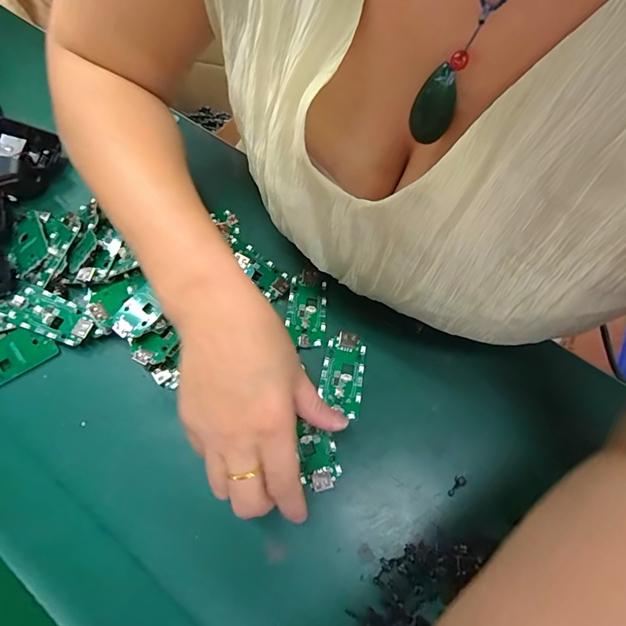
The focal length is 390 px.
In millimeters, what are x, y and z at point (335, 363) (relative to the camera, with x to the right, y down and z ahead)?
(16, 37, 295)

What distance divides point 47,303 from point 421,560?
0.318 m

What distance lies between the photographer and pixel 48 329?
0.290 metres

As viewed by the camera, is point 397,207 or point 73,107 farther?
point 73,107

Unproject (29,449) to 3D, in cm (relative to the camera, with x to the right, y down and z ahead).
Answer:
(-19.7, 9.5, 27.0)

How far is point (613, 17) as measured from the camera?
4.22 inches

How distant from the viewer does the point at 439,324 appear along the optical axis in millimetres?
230

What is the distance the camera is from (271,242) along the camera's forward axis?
1.078ft

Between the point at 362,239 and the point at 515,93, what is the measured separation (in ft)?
0.279

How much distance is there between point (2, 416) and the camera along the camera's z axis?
0.913 ft

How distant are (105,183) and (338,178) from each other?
0.476 feet

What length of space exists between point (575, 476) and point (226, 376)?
19.5 cm

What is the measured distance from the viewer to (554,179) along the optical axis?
0.457 ft

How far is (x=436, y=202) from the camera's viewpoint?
0.517 ft

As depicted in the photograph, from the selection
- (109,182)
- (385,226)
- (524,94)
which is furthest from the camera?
(109,182)

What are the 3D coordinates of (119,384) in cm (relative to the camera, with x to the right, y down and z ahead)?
(-14.4, 5.2, 28.8)

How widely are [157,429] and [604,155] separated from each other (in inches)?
11.23

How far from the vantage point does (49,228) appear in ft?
1.065

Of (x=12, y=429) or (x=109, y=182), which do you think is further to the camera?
(x=12, y=429)

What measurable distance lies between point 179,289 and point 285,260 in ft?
0.414

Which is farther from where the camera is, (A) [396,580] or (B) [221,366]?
(A) [396,580]

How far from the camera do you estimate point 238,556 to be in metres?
0.248

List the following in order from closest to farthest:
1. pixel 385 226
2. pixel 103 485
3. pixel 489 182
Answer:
pixel 489 182, pixel 385 226, pixel 103 485
